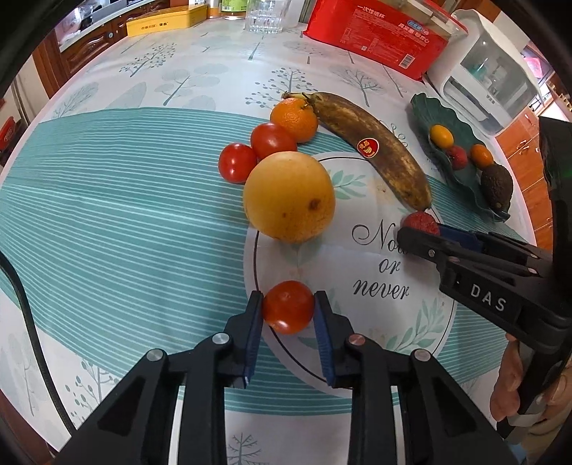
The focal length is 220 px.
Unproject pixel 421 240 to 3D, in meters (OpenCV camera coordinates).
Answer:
(0.094, -0.001, 0.130)

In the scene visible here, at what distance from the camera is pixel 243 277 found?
0.133 metres

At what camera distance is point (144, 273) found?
119 mm

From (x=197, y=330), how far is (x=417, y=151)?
0.289 m

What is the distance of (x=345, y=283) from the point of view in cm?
14.5

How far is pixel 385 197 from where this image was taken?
0.585ft

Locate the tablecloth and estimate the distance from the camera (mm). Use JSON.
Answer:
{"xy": [107, 222], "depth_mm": 122}

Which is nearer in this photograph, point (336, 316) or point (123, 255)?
point (336, 316)

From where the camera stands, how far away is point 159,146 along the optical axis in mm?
151

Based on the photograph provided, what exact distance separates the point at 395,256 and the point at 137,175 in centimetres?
21.5

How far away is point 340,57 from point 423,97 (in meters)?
0.162

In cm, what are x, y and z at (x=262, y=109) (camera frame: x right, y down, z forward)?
(-2.1, -12.9, 18.6)

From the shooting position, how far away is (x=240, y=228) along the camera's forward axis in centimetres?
14.2

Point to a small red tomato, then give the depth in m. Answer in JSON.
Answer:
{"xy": [287, 312], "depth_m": 0.106}

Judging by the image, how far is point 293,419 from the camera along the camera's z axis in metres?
0.108

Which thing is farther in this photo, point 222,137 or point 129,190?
point 222,137

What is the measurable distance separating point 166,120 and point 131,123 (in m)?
0.041

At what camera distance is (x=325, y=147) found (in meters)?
0.183

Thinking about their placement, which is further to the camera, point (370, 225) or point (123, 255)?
point (370, 225)
